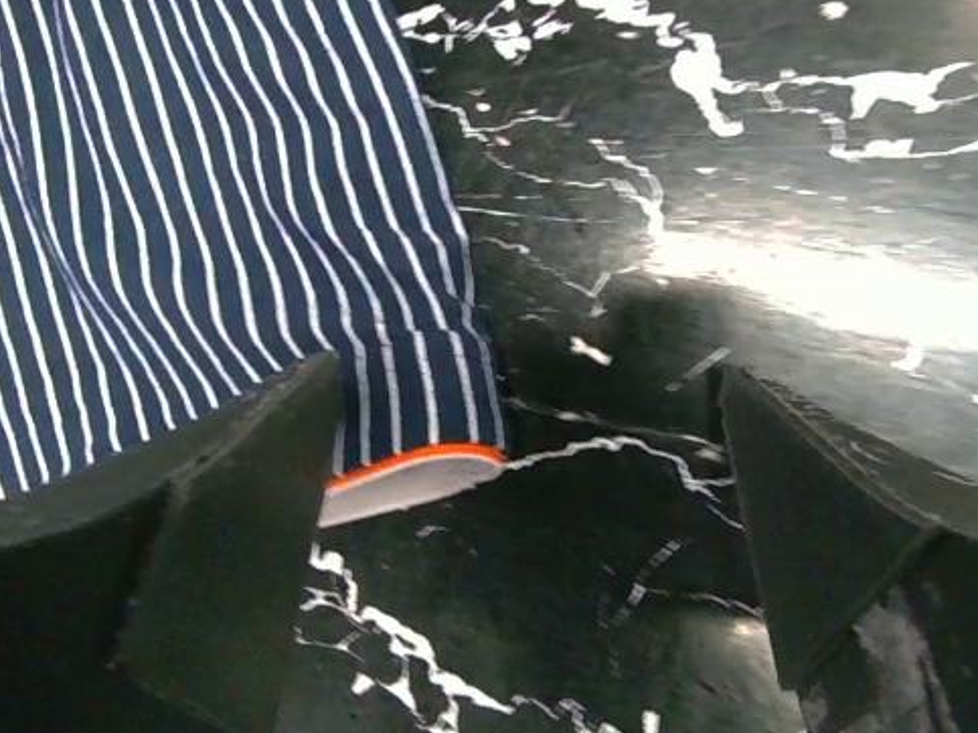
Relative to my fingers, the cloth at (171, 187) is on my left.
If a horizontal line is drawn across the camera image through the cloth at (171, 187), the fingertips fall below it.
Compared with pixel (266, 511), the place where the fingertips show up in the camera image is higher.
